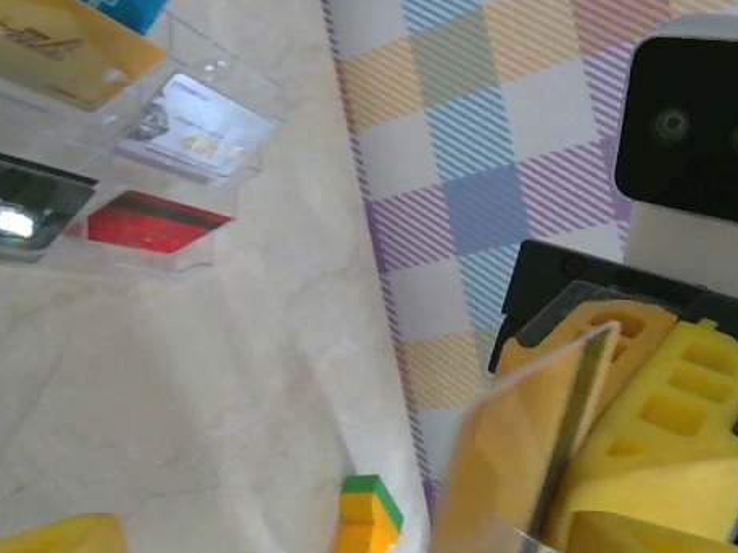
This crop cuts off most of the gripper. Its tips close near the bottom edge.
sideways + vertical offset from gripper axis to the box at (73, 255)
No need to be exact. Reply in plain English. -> Go 14 cm to the left and 5 cm down.
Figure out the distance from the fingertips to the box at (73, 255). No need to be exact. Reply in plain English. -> Distance from the fingertips to the box at (73, 255): 29 cm.
